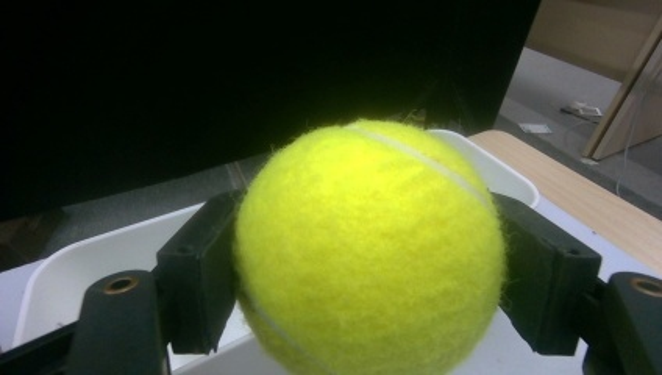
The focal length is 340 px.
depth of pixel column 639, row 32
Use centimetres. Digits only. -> 126.8
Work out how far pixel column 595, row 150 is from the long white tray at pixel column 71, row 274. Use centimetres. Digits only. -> 188.2
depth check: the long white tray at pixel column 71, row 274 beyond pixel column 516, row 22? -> no
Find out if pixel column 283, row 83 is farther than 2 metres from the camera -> no
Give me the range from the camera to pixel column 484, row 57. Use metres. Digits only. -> 1.259
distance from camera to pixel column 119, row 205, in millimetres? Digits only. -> 1246
